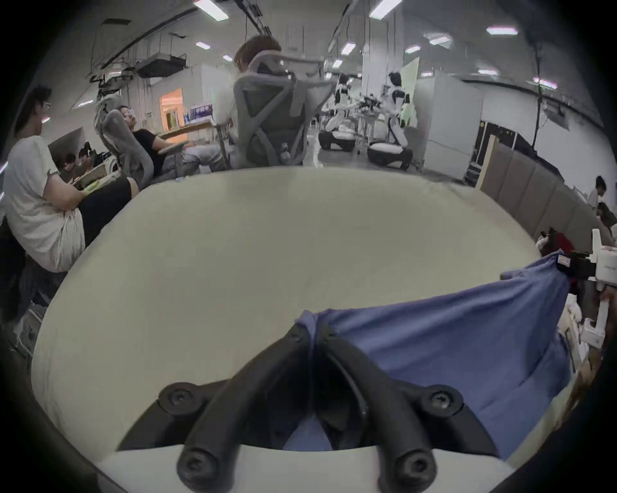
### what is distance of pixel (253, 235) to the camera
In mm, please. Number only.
395

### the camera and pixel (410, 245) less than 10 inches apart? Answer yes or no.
No.

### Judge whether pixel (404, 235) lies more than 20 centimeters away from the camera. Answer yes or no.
Yes.

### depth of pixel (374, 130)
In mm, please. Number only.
2870

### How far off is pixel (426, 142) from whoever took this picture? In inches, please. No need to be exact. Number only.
86

